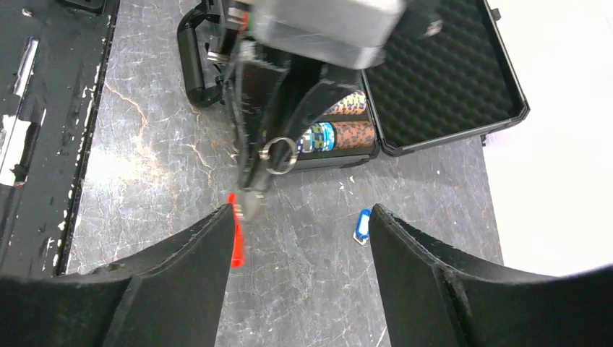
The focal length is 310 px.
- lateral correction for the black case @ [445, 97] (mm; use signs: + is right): 219
